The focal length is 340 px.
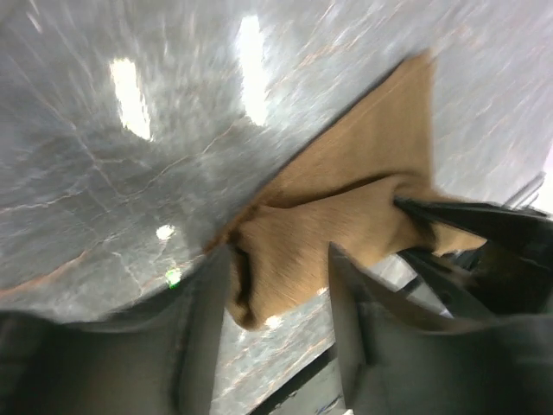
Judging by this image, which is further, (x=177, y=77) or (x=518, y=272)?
(x=518, y=272)

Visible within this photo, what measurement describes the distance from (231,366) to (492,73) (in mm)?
351

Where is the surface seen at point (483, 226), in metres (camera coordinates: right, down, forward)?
(0.116, 0.010, 0.193)

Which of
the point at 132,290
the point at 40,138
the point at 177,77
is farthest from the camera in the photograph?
the point at 132,290

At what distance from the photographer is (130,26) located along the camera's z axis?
11.5 centimetres

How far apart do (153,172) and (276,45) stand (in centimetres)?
8.0

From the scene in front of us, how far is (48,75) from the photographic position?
0.347 ft

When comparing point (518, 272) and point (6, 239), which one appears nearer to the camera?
point (6, 239)

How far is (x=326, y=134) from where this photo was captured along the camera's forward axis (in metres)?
0.199

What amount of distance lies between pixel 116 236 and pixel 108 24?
0.258 feet

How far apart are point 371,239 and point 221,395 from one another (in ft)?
0.478

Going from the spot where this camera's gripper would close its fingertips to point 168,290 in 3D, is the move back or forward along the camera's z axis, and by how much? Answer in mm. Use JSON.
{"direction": "back", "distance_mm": 55}

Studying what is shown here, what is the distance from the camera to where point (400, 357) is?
0.184ft

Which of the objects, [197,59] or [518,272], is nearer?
[197,59]

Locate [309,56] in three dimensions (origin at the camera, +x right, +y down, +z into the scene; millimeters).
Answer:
(14, -77, 171)

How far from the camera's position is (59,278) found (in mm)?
130

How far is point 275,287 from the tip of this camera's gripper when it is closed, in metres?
0.028

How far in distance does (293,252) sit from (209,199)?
0.162 ft

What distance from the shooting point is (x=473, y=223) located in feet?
0.656

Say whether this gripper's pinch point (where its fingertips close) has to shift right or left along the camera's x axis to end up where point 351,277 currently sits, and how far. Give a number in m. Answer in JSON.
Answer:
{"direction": "right", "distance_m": 0.023}

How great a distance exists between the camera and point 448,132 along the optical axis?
309mm

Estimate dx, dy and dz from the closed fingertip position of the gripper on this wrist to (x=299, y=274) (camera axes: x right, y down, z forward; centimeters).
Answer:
(1.1, 1.5, 2.3)

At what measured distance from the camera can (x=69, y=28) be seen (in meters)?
0.105

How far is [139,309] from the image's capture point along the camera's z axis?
0.258 ft

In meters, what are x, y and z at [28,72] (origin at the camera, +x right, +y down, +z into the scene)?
(-0.077, -0.042, 0.102)

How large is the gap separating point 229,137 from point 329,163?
0.075 meters

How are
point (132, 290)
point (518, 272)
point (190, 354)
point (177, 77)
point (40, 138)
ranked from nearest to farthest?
point (190, 354) → point (40, 138) → point (177, 77) → point (132, 290) → point (518, 272)
